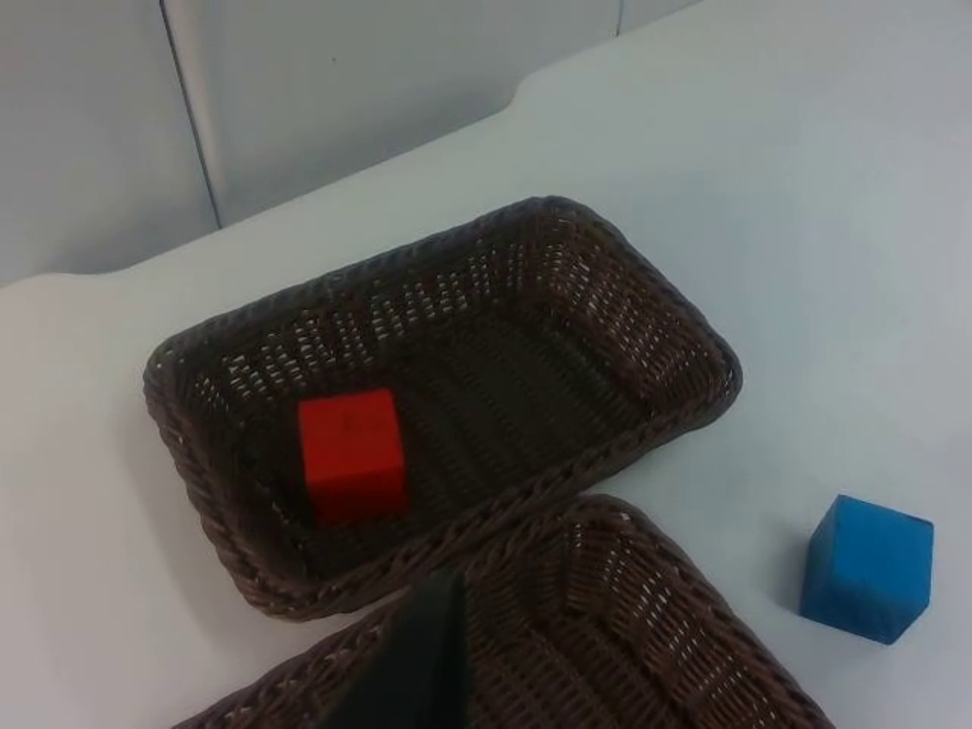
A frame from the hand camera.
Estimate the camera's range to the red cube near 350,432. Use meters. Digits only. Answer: 0.477
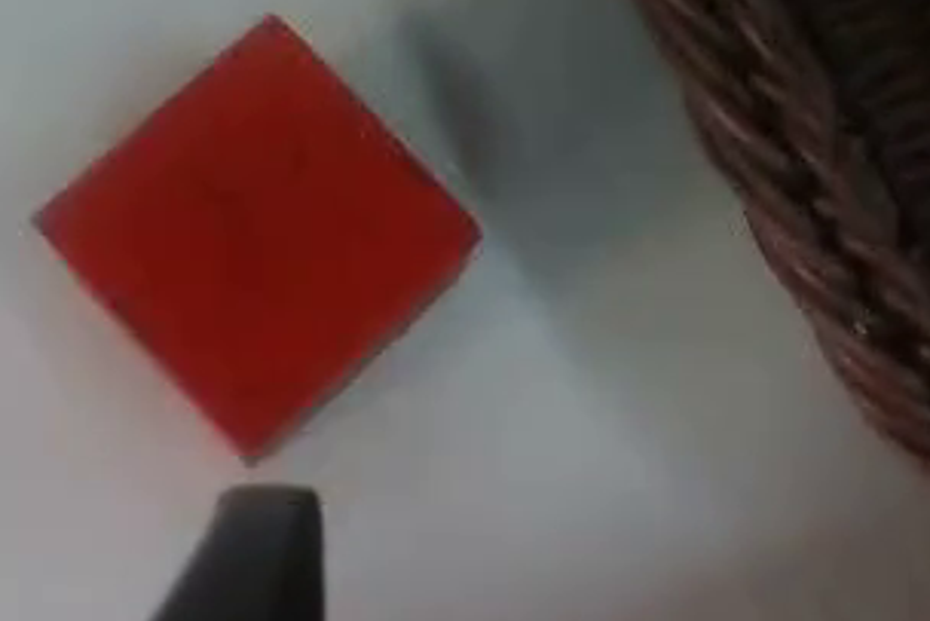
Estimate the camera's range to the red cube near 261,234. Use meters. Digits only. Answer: 0.280
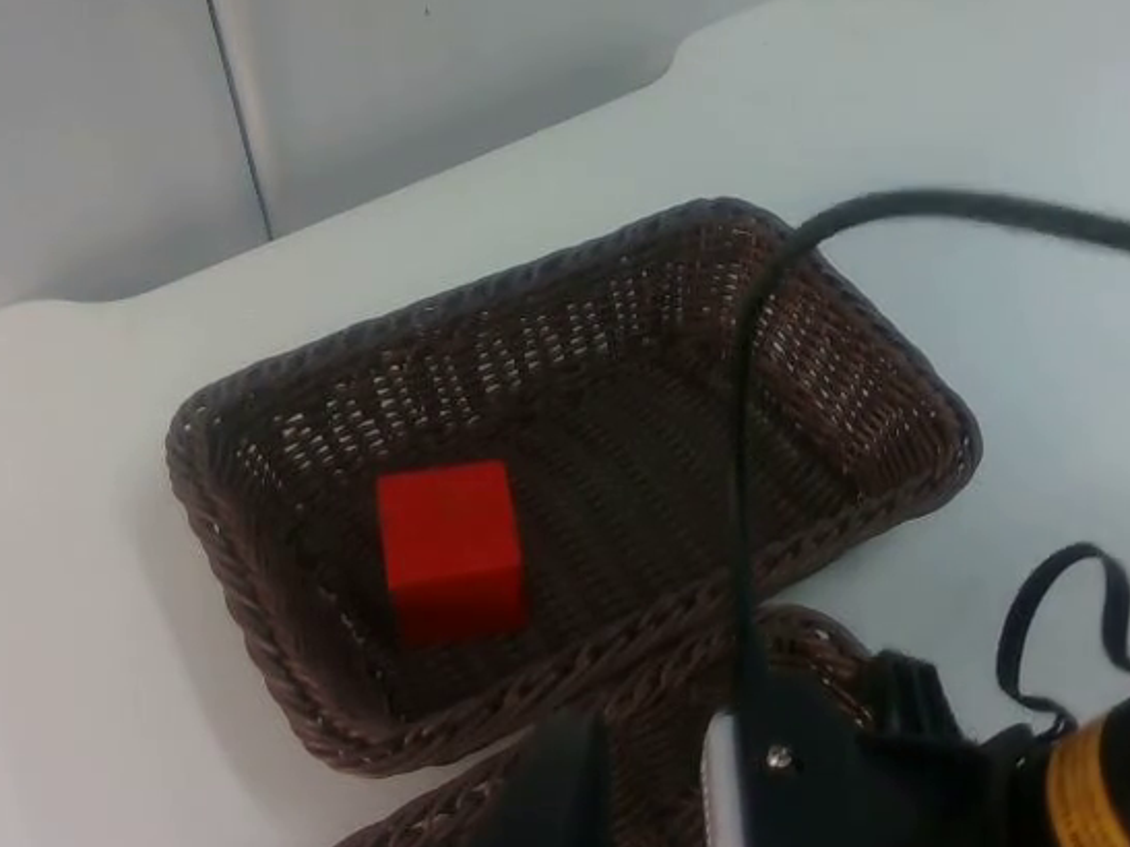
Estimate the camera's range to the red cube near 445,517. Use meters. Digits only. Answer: 0.476
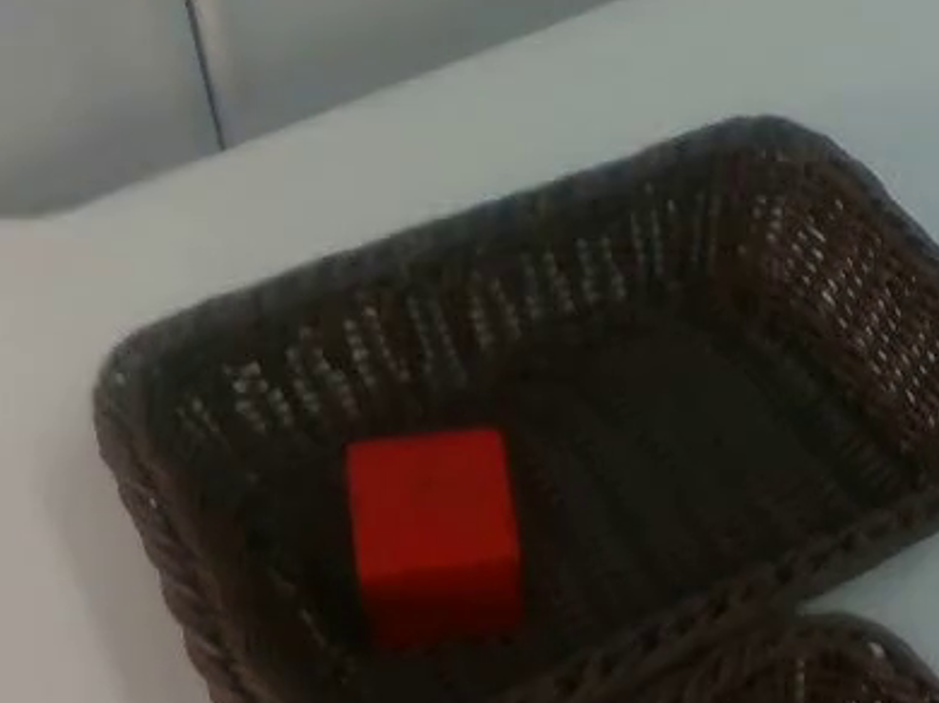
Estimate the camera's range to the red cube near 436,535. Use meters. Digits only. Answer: 0.456
